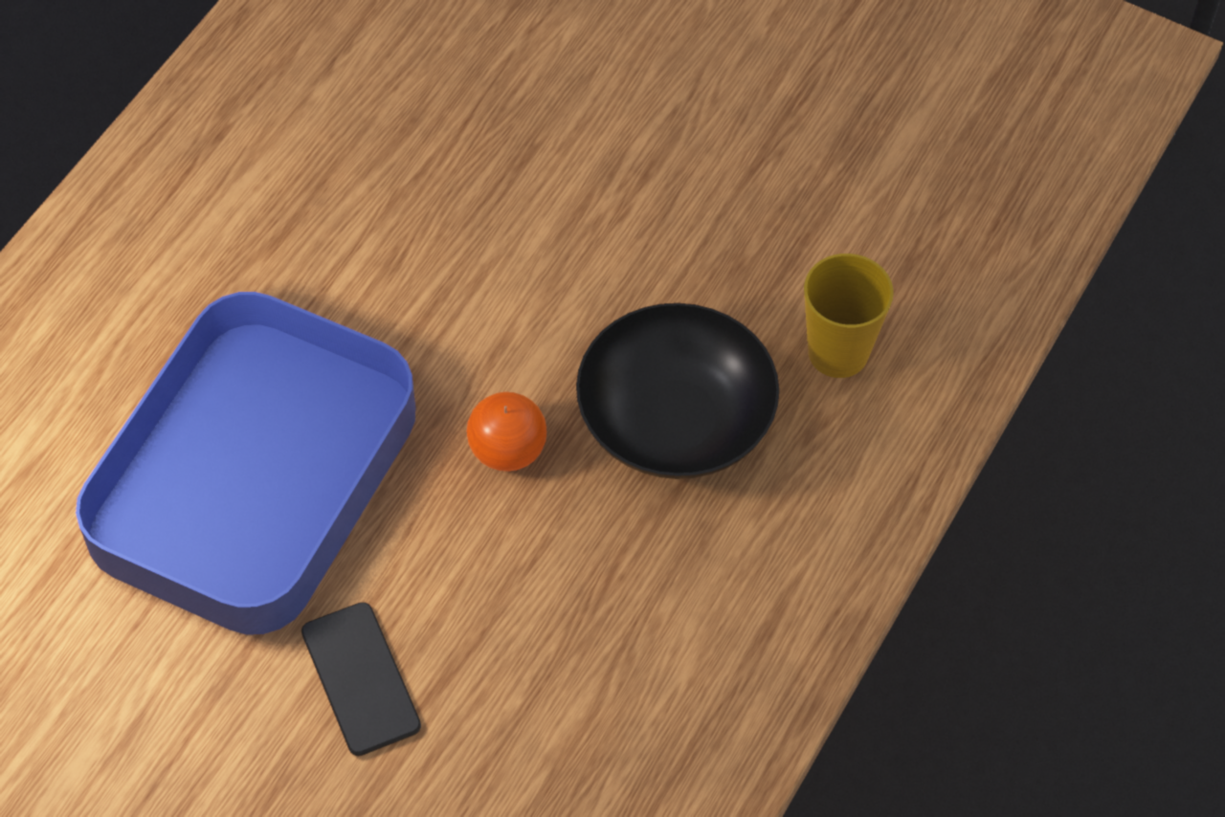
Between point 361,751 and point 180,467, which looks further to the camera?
point 180,467

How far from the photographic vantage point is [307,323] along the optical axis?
2399mm

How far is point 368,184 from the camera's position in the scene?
2539 millimetres

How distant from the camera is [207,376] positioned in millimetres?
2409

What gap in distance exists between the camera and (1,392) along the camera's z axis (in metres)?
2.40

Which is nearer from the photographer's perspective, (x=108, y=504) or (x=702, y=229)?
(x=108, y=504)

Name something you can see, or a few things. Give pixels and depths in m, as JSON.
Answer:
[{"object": "cup", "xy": [850, 303], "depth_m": 2.414}, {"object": "bowl", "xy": [678, 390], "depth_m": 2.405}]

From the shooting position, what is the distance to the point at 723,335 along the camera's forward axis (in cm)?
240.3

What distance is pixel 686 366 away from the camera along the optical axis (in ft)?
7.93

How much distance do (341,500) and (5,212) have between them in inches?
48.92

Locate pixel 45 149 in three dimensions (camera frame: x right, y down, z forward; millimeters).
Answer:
(-808, -369, 3427)

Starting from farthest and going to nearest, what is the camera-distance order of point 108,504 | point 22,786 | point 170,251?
point 170,251 > point 108,504 > point 22,786

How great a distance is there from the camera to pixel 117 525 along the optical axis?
2.32m

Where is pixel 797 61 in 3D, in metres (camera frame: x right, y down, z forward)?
(0.203, -0.380, 2.630)

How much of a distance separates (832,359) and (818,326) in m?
0.06

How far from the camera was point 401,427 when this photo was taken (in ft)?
7.69

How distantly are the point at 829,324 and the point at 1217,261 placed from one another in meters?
1.21

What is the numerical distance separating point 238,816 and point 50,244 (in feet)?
2.22
